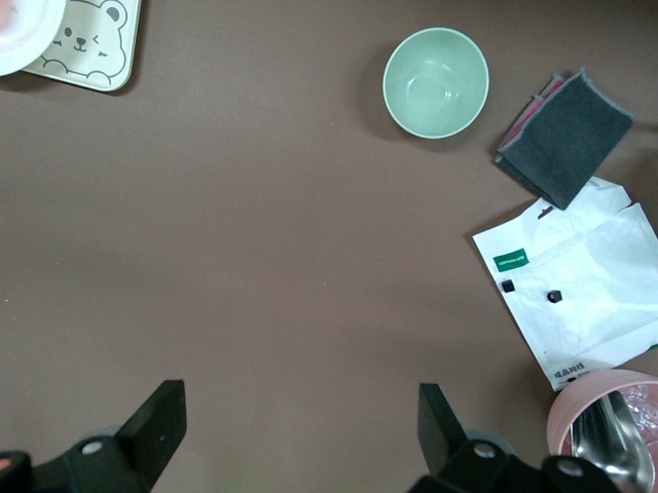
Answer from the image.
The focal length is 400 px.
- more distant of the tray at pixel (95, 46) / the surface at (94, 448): the tray at pixel (95, 46)
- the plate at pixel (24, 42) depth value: 50 cm
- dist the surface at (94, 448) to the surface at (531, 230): 54 cm
